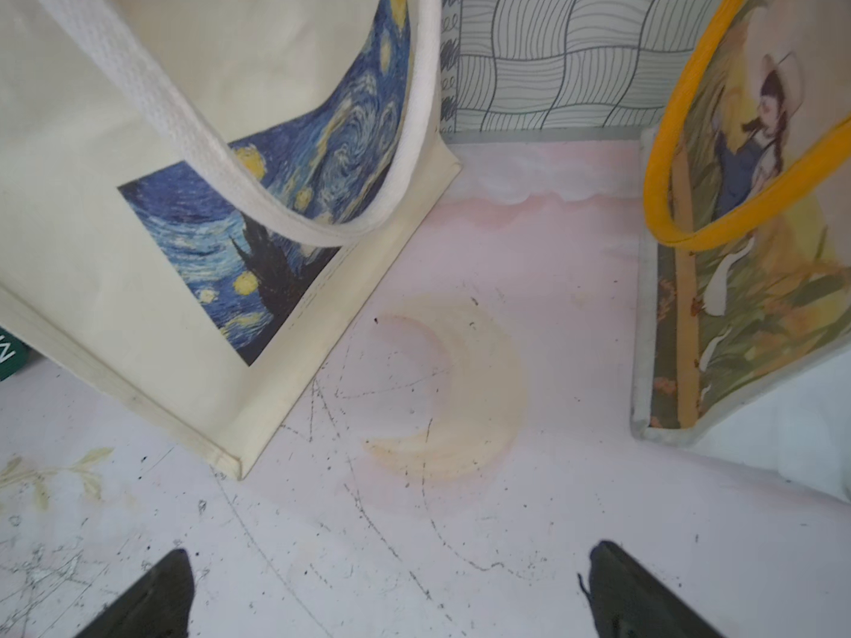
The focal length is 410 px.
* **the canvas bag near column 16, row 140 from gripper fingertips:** 16.7 centimeters
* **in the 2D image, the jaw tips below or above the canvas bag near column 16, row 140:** below
